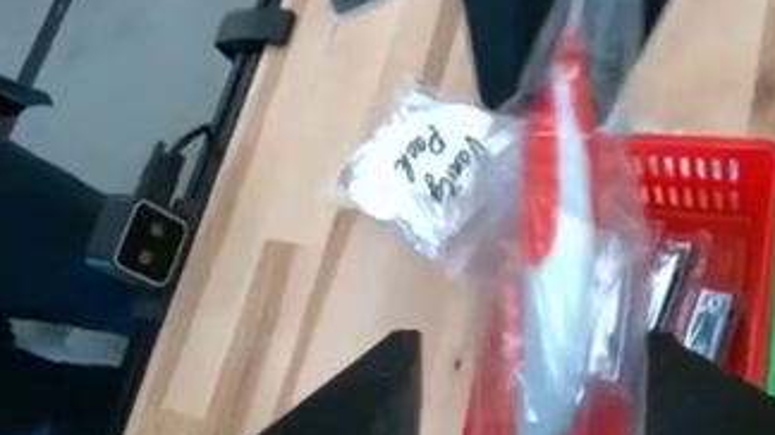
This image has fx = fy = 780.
My fingers reach the packet @ (553, 252) once I move 0 cm to the right, 2 cm up and 1 cm back.
Measured against the claw, the red basket @ (704, 190) lies right.
The approach depth from the fingertips to the red basket @ (704, 190) is about 25 cm.
